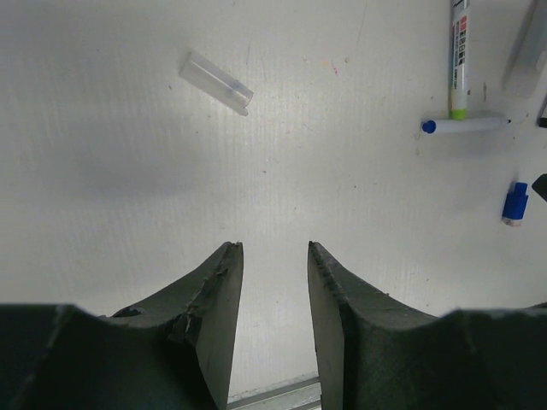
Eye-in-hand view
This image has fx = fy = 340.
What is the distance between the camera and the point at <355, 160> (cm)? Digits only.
24.0
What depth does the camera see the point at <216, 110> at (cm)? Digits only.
19.7
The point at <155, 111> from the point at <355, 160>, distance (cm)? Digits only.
13.7
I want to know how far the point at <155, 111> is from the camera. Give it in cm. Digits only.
18.6
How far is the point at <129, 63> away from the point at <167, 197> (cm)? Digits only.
7.6
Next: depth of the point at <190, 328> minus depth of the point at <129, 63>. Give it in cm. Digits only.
-11.0
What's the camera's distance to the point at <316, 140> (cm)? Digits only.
22.5
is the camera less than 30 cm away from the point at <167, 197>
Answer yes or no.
Yes.
